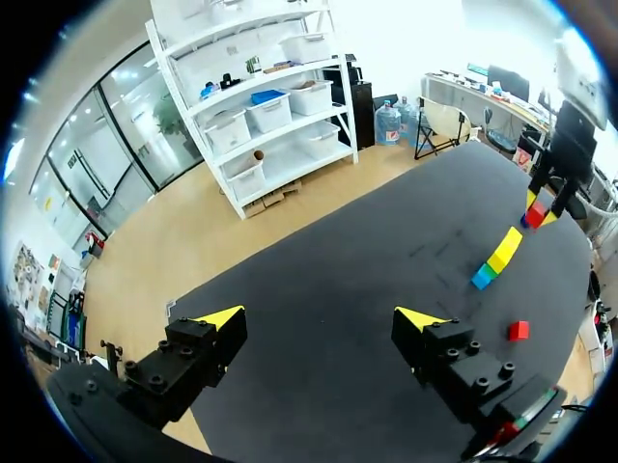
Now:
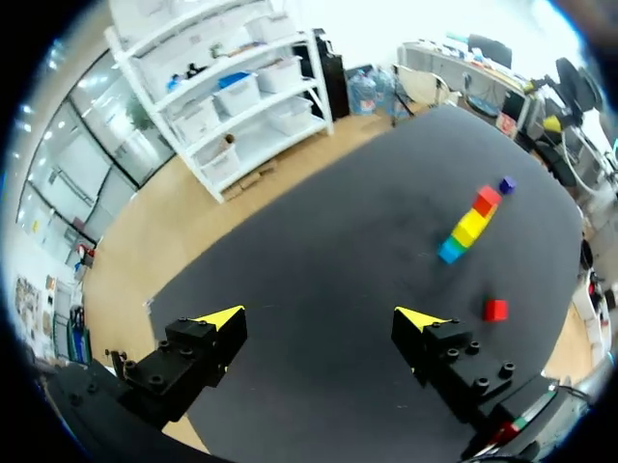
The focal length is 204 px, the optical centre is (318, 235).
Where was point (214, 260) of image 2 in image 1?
[253, 273]
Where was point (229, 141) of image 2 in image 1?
[257, 157]
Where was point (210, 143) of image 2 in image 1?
[239, 156]
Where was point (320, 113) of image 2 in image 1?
[346, 140]
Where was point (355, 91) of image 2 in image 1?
[381, 121]
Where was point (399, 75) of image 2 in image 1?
[424, 108]
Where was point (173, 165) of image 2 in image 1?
[195, 174]
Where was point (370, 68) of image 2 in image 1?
[396, 98]
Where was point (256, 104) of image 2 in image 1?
[287, 124]
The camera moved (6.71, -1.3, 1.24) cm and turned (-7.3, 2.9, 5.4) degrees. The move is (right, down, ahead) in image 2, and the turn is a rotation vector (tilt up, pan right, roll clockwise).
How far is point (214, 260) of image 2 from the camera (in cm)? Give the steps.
Same point in image 1: (253, 273)
Lens distortion: too large to triangulate
Depth by eye ~ 37.6 cm
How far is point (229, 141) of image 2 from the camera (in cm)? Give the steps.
Same point in image 1: (257, 157)
Lens distortion: too large to triangulate
Depth by eye ~ 117.9 cm
